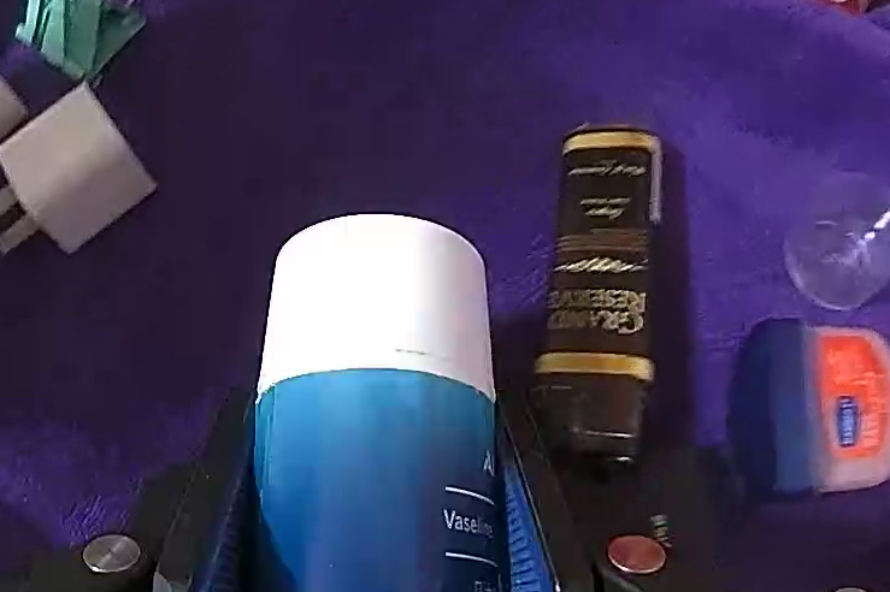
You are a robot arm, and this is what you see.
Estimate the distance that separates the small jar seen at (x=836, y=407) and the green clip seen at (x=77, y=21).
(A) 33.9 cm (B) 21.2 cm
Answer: B
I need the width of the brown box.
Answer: 2.1 cm
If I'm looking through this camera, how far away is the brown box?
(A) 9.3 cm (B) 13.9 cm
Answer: B
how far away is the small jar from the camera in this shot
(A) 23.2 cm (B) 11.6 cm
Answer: B
